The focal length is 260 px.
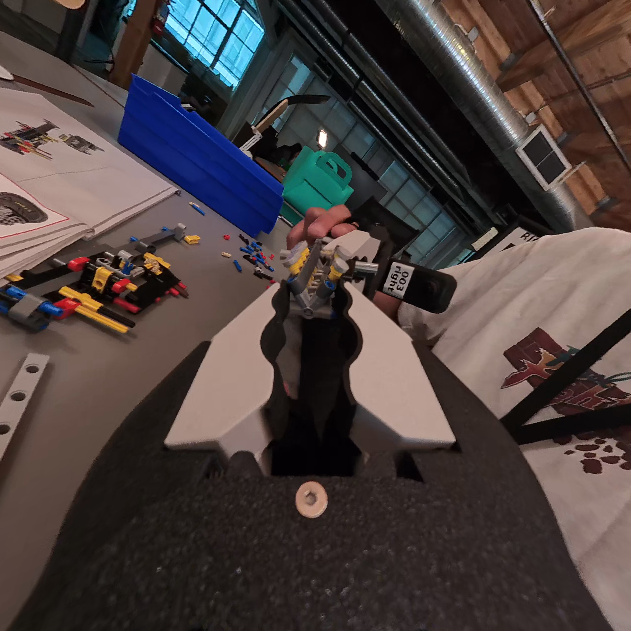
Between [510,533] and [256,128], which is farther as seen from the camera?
[256,128]

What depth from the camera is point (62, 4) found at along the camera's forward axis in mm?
337

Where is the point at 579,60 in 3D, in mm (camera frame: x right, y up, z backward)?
(2695, 2604, -2702)

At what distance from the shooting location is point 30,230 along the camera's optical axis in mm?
189

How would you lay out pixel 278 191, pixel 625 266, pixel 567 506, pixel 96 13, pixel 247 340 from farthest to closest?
pixel 96 13 > pixel 278 191 > pixel 625 266 > pixel 567 506 > pixel 247 340

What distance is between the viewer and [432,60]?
2.942m

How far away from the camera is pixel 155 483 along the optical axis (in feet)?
0.182

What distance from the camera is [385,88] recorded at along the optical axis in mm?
4634

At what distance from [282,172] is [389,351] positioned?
362.6 cm

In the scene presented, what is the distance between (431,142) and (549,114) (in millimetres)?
1852

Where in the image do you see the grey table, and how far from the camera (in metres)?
(102,358), 0.167 metres

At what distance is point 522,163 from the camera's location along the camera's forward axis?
323.8cm

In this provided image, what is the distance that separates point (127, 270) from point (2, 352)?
0.267 feet

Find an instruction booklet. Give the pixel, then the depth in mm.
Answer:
(51,171), 262 mm

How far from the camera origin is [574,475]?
21.8cm

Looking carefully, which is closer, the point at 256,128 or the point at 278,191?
the point at 278,191

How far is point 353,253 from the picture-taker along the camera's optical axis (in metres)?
0.212

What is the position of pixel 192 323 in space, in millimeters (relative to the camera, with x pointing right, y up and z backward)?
(-113, -7, -243)

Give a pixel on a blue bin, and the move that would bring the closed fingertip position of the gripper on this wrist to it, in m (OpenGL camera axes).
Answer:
(198, 160), offset (-0.204, 0.255, -0.308)

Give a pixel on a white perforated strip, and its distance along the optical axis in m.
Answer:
(20, 392), 0.123 m

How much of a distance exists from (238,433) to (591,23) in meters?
4.059
